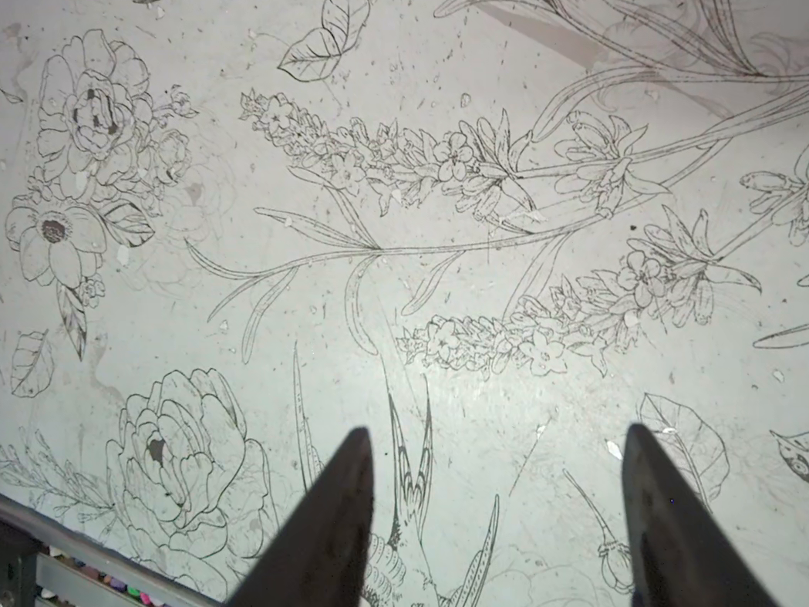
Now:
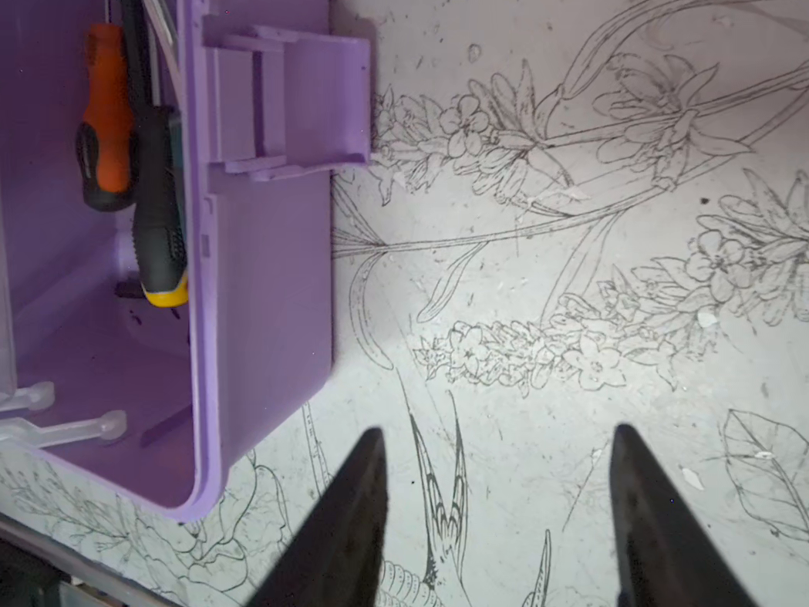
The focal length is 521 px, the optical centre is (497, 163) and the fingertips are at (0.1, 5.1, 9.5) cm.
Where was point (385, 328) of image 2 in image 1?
[374, 319]
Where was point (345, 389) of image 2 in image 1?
[335, 371]
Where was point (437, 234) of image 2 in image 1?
[424, 242]
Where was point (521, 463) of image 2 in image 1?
[479, 436]
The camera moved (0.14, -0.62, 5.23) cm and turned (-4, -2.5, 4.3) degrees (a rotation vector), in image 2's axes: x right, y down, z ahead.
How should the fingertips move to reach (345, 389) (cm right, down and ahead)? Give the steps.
Same point in image 1: (335, 371)
Lens distortion: small
Corrected for the turn = (335, 371) rotated by (4, 2.5, -4.3) degrees = (377, 338)
Parallax in y = 338 − 389 = -51 px
Pixels from centre = 338 − 163 = 175 px
Depth = (focal length × move down − pixels from centre × move ahead) / parallax = (521 × (-0.62) − 175 × 5.23) / (-51) = (-323.02 − 915.25) / (-51) = -1238.27 / (-51) = 24.3 cm
Right of the camera ≈ -7.1 cm
Down from the camera ≈ 9.8 cm
Offset = (right, down, depth) − fingertips = (-7.1, 9.8, 24.3) − (0.1, 5.1, 9.5) = (-7.2, 4.7, 14.8) cm
Between the fingers? no
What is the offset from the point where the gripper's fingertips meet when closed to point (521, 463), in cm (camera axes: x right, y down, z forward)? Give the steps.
Same point in image 1: (479, 436)
Lens distortion: small
Corrected for the turn = (479, 436) rotated by (4, 2.5, -4.3) degrees = (520, 391)
Parallax in y = 391 − 463 = -72 px
Pixels from centre = 391 − 163 = 228 px
Depth = (focal length × move down − pixels from centre × move ahead) / parallax = (521 × (-0.62) − 228 × 5.23) / (-72) = (-323.02 − 1192.44) / (-72) = -1515.46 / (-72) = 21.0 cm
Right of the camera ≈ 1.0 cm
Down from the camera ≈ 11.3 cm
Offset = (right, down, depth) − fingertips = (1.0, 11.3, 21.0) − (0.1, 5.1, 9.5) = (0.9, 6.2, 11.5) cm
Between the fingers? no
